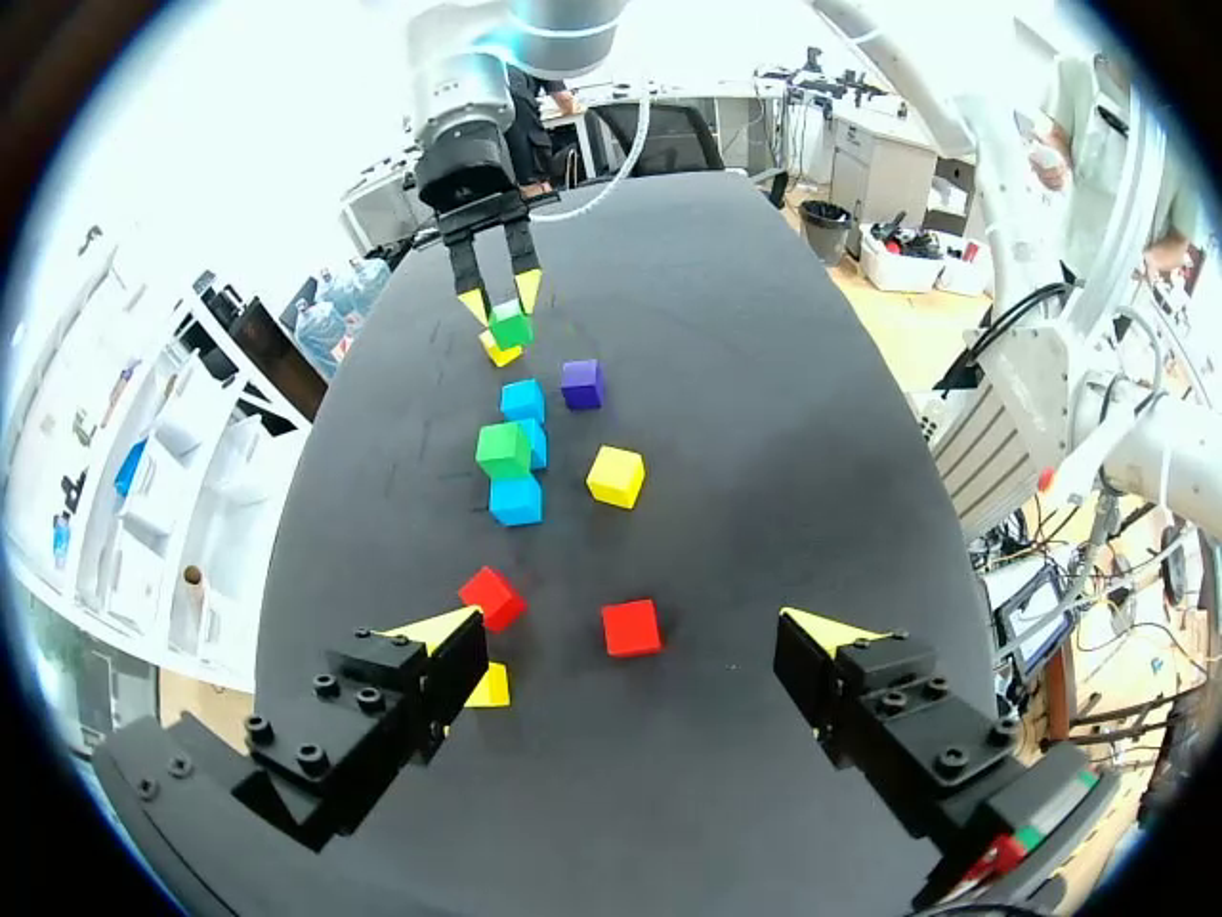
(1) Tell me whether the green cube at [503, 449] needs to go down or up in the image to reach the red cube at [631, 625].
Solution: Down.
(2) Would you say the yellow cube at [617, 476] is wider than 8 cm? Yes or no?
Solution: No.
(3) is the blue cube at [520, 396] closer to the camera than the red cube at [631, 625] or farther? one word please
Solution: Farther.
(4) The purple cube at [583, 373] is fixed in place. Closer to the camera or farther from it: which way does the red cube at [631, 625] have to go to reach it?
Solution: Farther.
